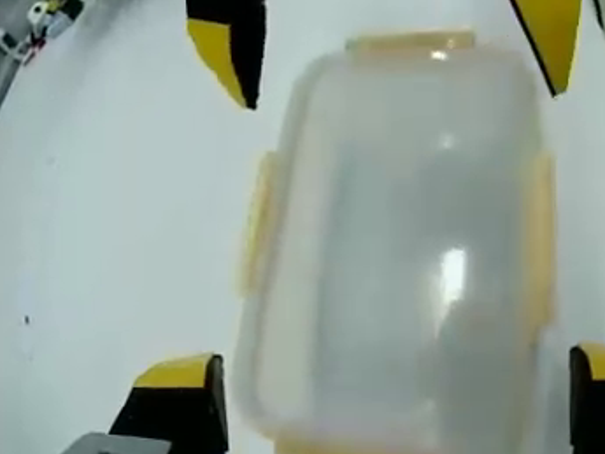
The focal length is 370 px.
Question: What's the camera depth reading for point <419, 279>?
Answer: The depth is 18.9 centimetres.

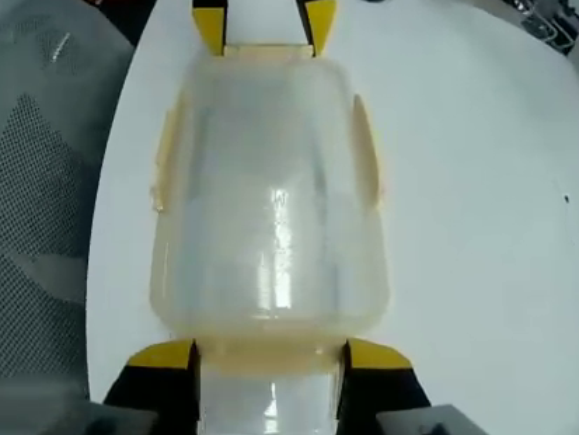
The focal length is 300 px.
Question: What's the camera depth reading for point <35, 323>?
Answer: The depth is 15.8 centimetres.

